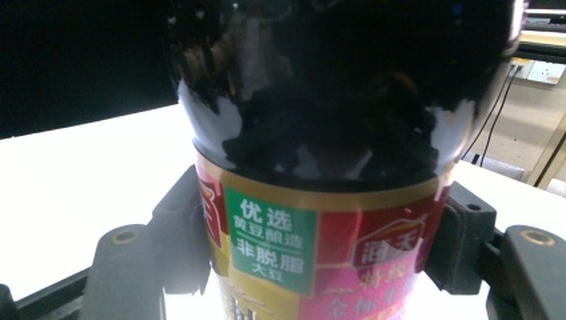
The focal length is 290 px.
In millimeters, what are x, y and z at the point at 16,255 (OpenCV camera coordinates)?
(-187, 68, 203)

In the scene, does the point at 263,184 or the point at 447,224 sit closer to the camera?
the point at 263,184

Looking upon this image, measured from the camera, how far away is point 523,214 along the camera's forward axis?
29.4cm

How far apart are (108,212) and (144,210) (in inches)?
1.15

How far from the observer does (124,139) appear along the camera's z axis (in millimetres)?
367

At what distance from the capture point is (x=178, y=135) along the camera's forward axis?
379mm

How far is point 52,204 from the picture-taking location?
251mm

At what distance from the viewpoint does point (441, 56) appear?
4.0 centimetres

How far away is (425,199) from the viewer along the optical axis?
55mm

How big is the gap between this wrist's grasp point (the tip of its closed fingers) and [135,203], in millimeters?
203

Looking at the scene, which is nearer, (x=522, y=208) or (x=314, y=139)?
(x=314, y=139)

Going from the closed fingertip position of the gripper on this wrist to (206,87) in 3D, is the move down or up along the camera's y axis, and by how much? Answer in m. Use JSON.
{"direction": "up", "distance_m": 0.019}

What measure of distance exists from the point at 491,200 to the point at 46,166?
478 millimetres

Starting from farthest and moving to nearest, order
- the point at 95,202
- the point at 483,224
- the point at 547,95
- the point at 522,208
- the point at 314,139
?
the point at 547,95, the point at 522,208, the point at 95,202, the point at 483,224, the point at 314,139

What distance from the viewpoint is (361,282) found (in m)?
0.061

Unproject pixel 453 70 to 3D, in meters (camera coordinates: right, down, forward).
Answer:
(0.025, -0.013, 0.042)

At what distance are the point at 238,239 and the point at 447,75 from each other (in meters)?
0.047

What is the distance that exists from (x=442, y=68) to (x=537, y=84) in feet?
4.643

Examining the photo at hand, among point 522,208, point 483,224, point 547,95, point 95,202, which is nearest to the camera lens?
point 483,224

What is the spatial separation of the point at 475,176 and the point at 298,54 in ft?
1.286

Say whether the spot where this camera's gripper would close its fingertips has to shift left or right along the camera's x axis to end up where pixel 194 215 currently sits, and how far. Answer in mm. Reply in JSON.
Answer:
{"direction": "left", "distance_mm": 31}

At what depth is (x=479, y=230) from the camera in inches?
2.70

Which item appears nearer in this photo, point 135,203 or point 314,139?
point 314,139

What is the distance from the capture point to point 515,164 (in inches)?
47.00

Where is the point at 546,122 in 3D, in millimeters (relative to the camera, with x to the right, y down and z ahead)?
(997, -142, 1088)

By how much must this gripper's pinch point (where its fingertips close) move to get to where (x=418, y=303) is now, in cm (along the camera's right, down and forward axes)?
(7.8, 8.5, 7.1)

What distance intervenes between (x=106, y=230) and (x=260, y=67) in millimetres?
240
